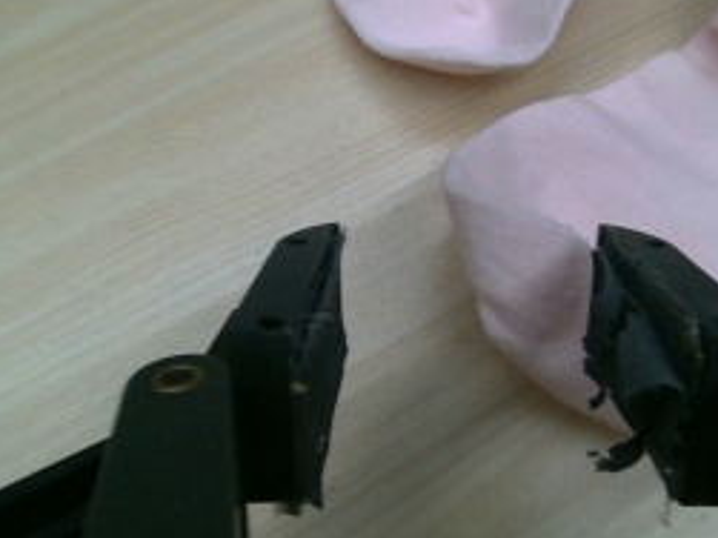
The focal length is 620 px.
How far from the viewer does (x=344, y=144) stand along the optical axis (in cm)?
15.8

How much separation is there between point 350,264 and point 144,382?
7.9 centimetres

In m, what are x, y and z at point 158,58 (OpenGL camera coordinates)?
(-0.054, 0.057, -0.171)

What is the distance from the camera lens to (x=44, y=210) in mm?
154

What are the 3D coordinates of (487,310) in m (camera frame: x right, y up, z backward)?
(0.021, -0.007, -0.101)

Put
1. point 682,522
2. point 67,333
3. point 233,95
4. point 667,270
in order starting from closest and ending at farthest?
point 667,270, point 682,522, point 67,333, point 233,95

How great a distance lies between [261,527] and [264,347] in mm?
66

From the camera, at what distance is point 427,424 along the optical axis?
0.429 feet

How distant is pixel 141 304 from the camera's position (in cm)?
14.4

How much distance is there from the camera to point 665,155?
5.70 inches

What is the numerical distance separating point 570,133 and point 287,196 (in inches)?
2.73

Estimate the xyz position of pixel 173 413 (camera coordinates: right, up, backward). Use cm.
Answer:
(-1.9, -1.5, -6.6)

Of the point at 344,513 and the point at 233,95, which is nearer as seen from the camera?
the point at 344,513

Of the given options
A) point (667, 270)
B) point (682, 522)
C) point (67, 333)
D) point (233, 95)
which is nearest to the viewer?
point (667, 270)

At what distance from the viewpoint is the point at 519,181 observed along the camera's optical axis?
0.124m

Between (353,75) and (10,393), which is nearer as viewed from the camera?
(10,393)

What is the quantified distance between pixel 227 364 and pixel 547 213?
8.2 cm

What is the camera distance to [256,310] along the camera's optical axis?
7.9cm

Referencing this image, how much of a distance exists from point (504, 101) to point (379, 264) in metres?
0.058

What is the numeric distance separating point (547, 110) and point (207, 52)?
93 mm

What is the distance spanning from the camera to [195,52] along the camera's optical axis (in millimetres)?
171

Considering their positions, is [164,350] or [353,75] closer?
[164,350]

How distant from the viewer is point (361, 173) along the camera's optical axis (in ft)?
0.508
